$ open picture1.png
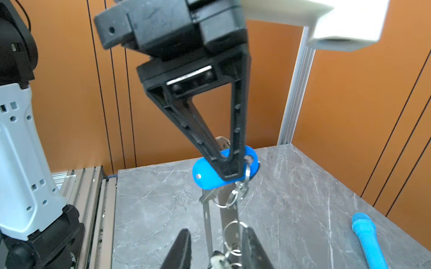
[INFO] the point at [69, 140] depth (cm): 58.7
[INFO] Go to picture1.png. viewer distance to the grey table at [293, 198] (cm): 60.7
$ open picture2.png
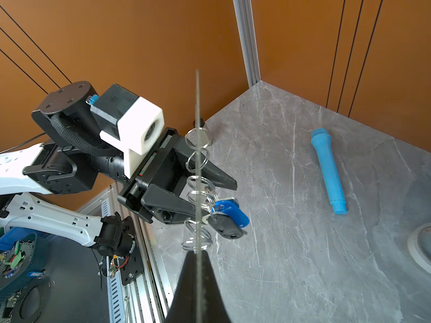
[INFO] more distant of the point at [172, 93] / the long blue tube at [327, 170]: point at [172, 93]
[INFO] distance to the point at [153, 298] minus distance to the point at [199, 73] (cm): -24.3
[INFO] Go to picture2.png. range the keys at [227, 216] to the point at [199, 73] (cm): 67.0
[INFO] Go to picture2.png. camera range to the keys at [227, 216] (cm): 17.3
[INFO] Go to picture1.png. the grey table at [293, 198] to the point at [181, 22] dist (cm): 62.2
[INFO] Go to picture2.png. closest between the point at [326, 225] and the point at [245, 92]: point at [326, 225]
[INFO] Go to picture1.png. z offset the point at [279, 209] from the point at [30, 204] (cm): 28.8
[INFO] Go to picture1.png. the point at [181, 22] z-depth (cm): 8.1
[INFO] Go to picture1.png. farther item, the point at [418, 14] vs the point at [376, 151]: point at [376, 151]
